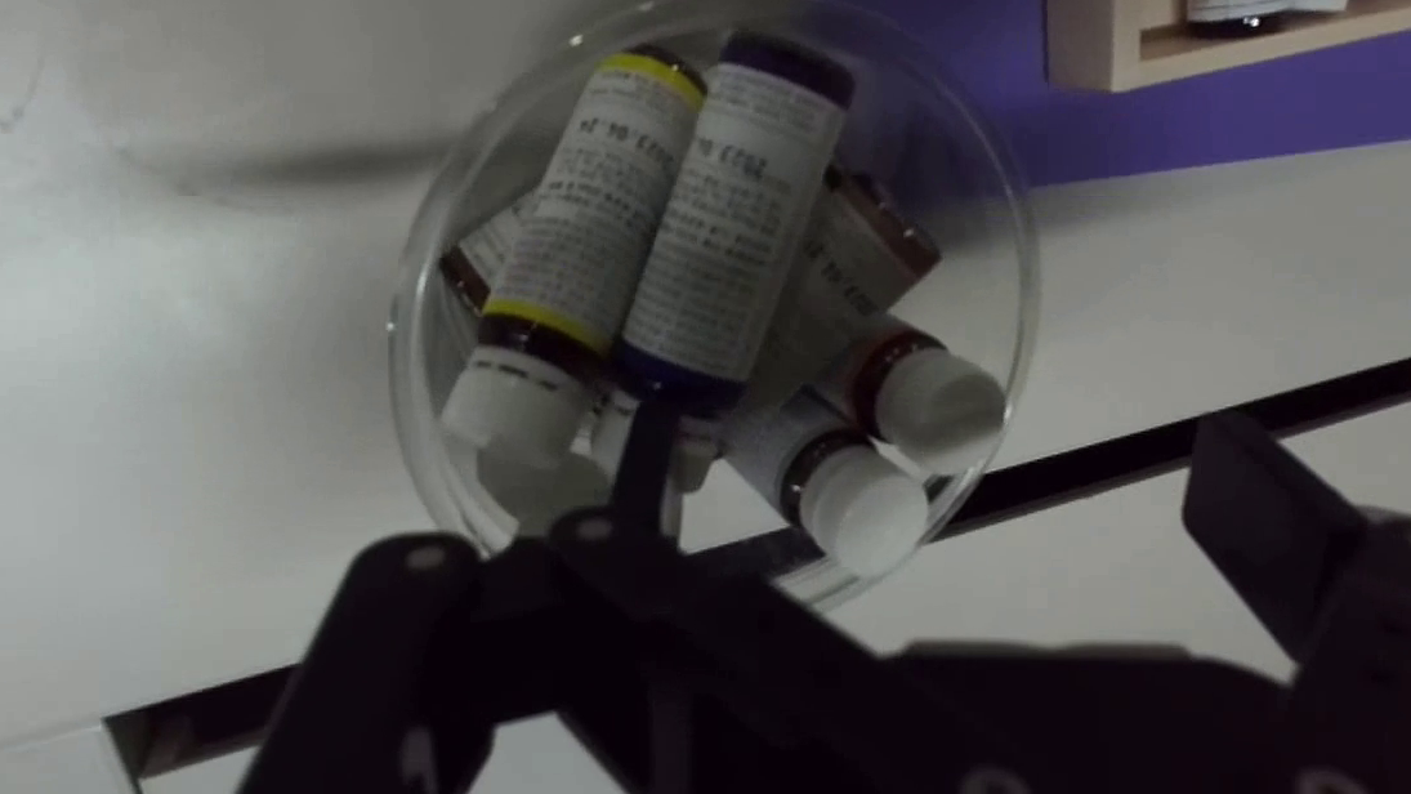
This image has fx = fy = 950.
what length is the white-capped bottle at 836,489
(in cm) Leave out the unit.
3.9
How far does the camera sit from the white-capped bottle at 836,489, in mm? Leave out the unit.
173
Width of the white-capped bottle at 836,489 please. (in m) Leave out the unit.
0.021
